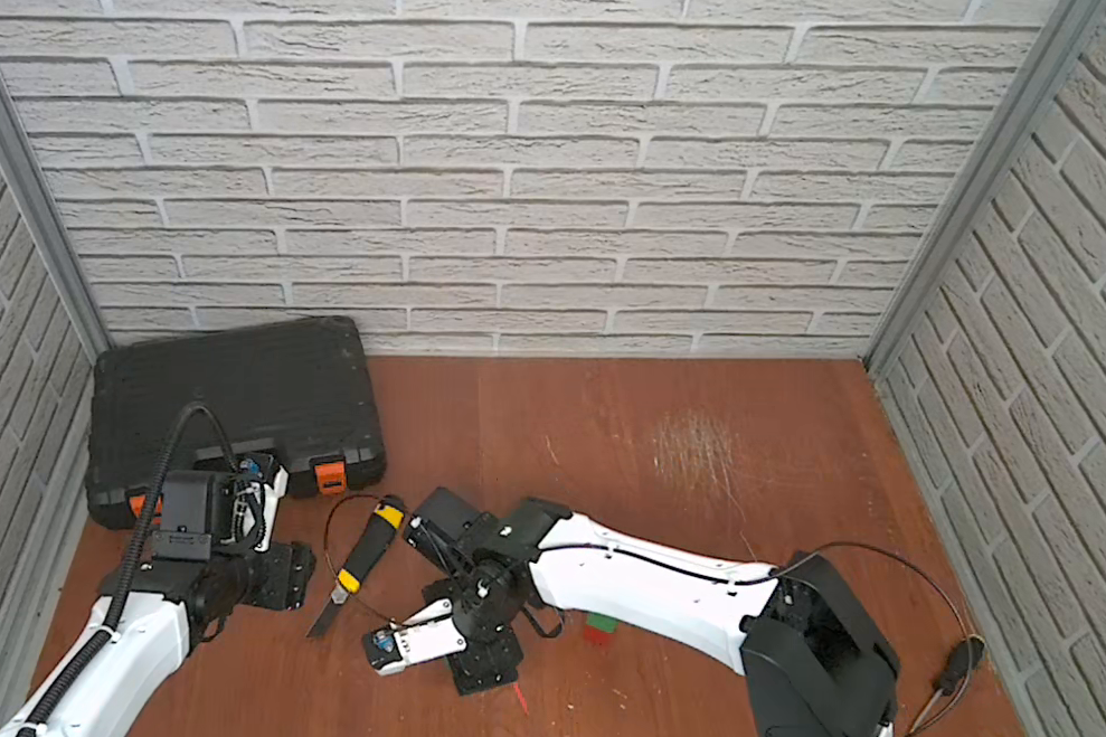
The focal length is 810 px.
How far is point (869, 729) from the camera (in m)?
0.520
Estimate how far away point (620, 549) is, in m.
0.600
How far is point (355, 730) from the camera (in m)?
0.879
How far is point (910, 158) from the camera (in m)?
1.027
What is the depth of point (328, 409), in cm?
108.1
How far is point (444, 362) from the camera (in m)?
1.235
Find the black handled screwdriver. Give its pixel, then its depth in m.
(970, 649), 0.910 m
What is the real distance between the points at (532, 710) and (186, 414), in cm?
49.6
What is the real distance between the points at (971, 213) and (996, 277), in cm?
9.1
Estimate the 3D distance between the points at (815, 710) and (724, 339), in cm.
85.0
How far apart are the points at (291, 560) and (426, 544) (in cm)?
14.7
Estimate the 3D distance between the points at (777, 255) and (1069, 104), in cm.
35.0
